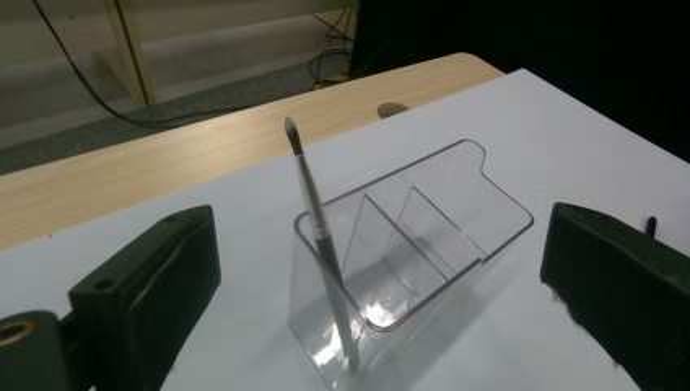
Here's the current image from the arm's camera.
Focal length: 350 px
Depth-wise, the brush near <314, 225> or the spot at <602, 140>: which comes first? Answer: brush near <314, 225>
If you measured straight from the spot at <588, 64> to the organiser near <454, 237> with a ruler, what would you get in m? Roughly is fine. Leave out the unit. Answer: 0.98
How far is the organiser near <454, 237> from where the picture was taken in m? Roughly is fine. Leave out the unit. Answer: 0.19
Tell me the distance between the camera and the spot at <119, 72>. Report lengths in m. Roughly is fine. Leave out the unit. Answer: 1.33
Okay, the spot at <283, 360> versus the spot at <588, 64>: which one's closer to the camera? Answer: spot at <283, 360>
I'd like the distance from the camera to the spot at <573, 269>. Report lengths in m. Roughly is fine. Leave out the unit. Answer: 0.08
